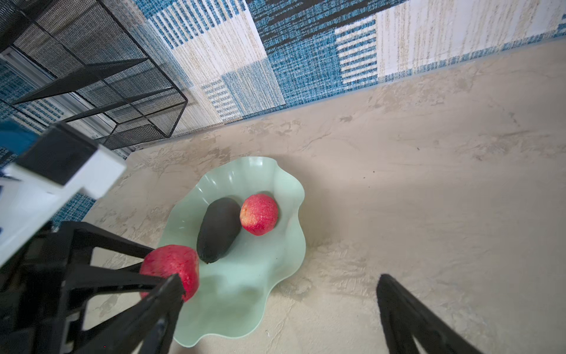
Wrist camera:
### Shift the hand to face the fruit bowl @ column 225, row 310: how much over and up or down?
Left by 6.1 centimeters, down by 14.6 centimeters.

### how far is the hand from the red apple @ column 260, row 211 at the finger tips
18.5 centimeters.

### What's the spacing between the jaw tips and the avocado?
21.6 centimeters.

### What is the remaining forward travel for the fingers to reach the fruit bowl?
7.8 centimeters.

